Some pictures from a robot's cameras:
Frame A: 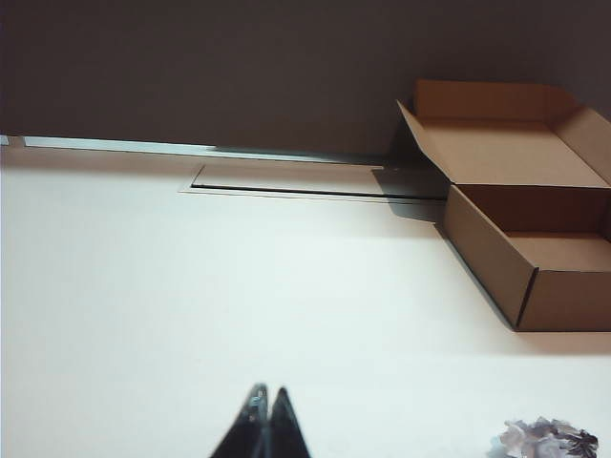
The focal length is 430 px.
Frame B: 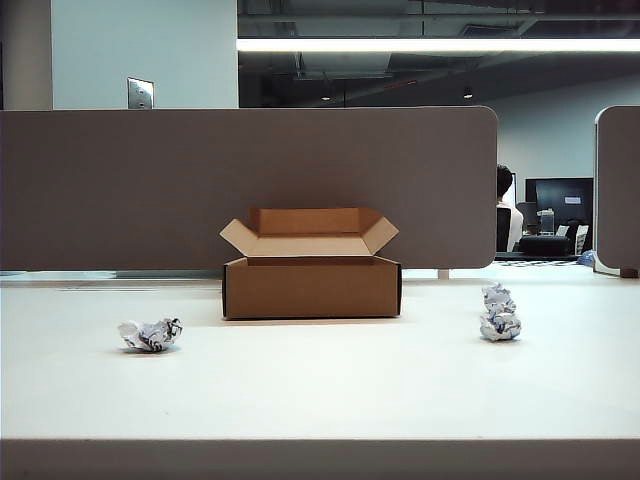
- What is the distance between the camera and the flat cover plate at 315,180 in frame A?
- It's about 662 mm away.
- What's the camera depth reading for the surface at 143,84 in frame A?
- 675 mm, roughly.
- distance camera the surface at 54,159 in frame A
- Around 685 mm.
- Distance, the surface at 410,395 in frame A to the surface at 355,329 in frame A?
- Looks like 74 mm.
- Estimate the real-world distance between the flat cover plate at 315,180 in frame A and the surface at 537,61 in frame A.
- The distance is about 382 mm.
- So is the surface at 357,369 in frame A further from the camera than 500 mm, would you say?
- Nope.
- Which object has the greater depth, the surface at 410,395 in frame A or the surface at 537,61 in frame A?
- My answer is the surface at 537,61 in frame A.
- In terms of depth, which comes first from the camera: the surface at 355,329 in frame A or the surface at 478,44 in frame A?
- The surface at 355,329 in frame A.
